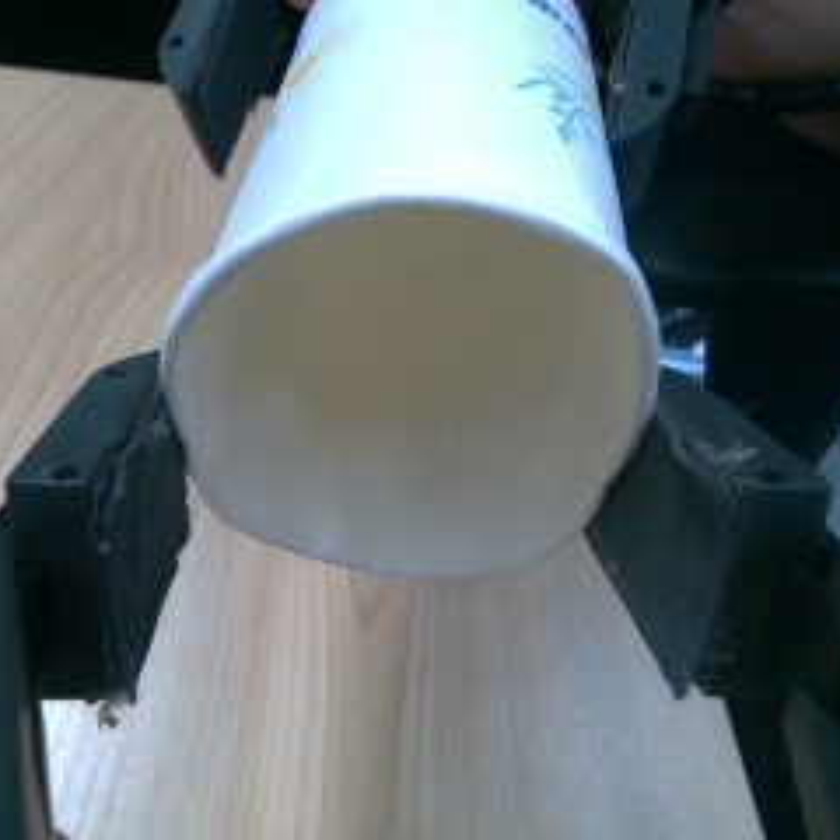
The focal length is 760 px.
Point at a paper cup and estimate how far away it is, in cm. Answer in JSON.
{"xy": [411, 358], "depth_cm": 8.5}
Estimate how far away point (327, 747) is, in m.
0.190
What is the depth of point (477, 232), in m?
0.075
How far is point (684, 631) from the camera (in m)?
0.081
